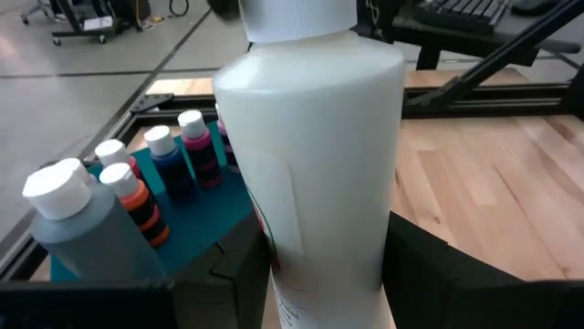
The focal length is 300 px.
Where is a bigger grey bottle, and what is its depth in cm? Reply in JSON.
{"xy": [84, 228], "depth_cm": 17.9}
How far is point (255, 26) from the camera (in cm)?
6.5
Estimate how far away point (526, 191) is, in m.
0.359
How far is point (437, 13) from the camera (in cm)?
61.1
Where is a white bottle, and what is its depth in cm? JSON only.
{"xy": [308, 94], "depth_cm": 5.8}
